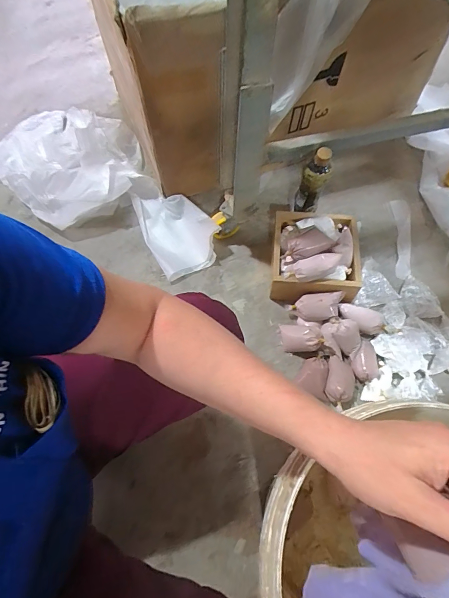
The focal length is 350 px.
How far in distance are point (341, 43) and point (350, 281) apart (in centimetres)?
45.8

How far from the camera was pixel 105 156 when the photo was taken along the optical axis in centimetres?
86.7

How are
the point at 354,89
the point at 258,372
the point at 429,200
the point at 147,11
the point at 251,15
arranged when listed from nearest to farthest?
the point at 258,372, the point at 251,15, the point at 147,11, the point at 354,89, the point at 429,200

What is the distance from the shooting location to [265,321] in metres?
0.77

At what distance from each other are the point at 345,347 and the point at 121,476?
500 millimetres

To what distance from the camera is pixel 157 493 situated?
2.095 feet

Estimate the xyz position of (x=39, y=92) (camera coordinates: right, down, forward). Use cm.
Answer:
(-55.5, -61.7, 103.8)

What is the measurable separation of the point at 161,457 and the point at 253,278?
431mm

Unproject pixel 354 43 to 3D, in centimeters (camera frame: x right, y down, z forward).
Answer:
(26.2, -51.5, 69.9)

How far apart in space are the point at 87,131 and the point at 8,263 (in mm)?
814

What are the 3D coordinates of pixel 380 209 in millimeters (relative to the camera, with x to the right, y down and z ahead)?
(404, -232, 898)

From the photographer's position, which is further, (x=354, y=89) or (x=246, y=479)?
(x=354, y=89)

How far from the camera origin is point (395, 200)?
0.90 meters

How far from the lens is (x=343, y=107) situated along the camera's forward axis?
86.1 centimetres

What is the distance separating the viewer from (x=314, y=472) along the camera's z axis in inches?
24.03

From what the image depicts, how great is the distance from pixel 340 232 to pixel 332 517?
549 millimetres

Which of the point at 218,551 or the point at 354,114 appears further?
the point at 354,114

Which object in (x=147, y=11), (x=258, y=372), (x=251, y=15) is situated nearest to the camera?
(x=258, y=372)

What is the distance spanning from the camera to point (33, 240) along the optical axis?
22.7cm

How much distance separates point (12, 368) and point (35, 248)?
79 millimetres

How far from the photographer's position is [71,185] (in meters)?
0.81

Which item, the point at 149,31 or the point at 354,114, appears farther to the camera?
the point at 354,114

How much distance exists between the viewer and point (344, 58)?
0.72 m
